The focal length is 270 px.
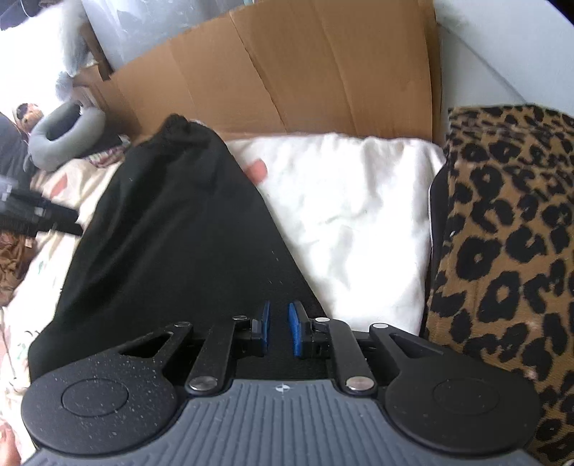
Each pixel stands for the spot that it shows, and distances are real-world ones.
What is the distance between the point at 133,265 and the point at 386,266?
269 millimetres

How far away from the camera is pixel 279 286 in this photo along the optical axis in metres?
0.207

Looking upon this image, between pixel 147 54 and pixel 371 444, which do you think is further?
pixel 147 54

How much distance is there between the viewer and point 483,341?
0.329 feet

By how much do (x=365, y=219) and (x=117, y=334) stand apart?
0.878 feet

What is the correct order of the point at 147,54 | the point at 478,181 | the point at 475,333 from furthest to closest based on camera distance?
the point at 147,54
the point at 478,181
the point at 475,333

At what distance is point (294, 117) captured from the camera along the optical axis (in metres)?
0.374

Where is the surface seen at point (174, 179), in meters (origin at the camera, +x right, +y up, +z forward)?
(-0.155, 0.090, 0.347)

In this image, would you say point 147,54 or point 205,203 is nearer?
point 205,203

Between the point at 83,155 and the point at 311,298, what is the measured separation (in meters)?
0.748

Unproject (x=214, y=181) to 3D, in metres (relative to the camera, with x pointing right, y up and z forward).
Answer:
(-0.086, 0.076, 0.314)

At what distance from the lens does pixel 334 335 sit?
0.082 meters

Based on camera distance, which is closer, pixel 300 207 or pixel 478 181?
pixel 478 181

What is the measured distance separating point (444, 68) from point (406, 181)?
146 millimetres

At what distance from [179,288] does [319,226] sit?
0.147 metres

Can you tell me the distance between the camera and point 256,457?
0.118 ft

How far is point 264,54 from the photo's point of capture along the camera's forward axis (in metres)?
0.291

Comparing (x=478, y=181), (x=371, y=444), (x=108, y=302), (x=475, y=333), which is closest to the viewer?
(x=371, y=444)

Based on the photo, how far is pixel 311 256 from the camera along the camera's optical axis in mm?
225

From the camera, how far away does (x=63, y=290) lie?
273 millimetres

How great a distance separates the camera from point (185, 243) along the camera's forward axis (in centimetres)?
27.7

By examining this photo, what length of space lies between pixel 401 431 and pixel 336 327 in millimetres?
50

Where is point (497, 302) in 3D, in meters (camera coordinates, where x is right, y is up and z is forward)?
(0.108, -0.030, 0.100)
